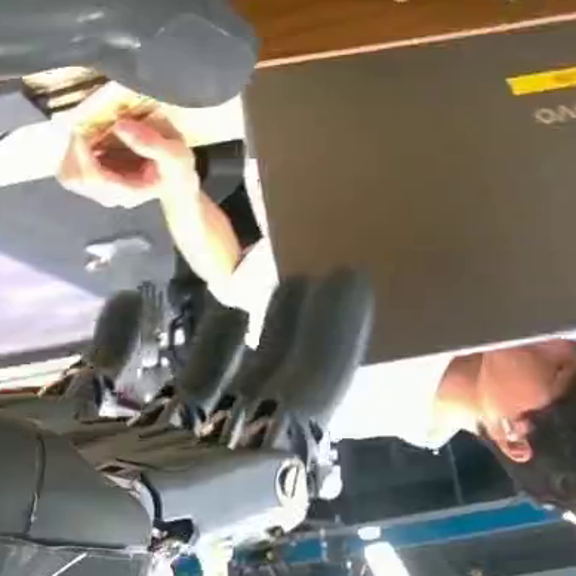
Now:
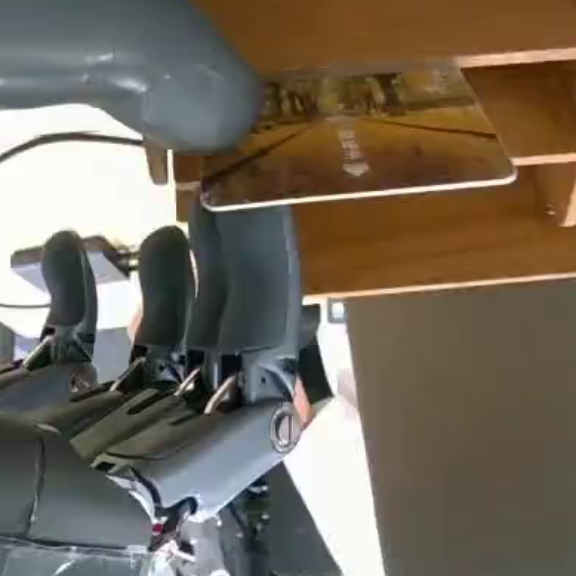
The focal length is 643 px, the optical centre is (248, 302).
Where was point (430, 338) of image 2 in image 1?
[323, 140]
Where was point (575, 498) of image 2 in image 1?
[437, 256]
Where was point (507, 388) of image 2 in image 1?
[387, 176]
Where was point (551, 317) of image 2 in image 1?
[426, 114]
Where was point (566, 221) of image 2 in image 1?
[398, 2]
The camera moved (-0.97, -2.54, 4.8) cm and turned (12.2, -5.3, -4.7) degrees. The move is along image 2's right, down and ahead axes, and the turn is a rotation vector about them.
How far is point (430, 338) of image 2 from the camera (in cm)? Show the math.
In image 1: (323, 140)
Lens distortion: small
With the camera's turn undone = (323, 140) rotated by (-12.2, 5.3, 4.7) degrees = (389, 288)
Shift in y = 288 - 338 = -50 px
Pixels from centre = 288 - 302 = -14 px
Depth = (focal length × move down - pixels from centre × move ahead) / shift = (643 × (-2.54) - (-14) × 4.8) / (-50) = (-1633.22 - (-67.2)) / (-50) = -1566.02 / (-50) = 31.3 cm
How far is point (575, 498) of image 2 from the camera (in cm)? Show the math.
In image 1: (437, 256)
Lens distortion: small
With the camera's turn undone = (437, 256) rotated by (-12.2, 5.3, 4.7) degrees = (504, 413)
Shift in y = 413 - 498 = -85 px
Pixels from centre = 413 - 302 = 111 px
Depth = (focal length × move down - pixels from centre × move ahead) / shift = (643 × (-2.54) - 111 × 4.8) / (-85) = (-1633.22 - 532.8) / (-85) = -2166.02 / (-85) = 25.5 cm
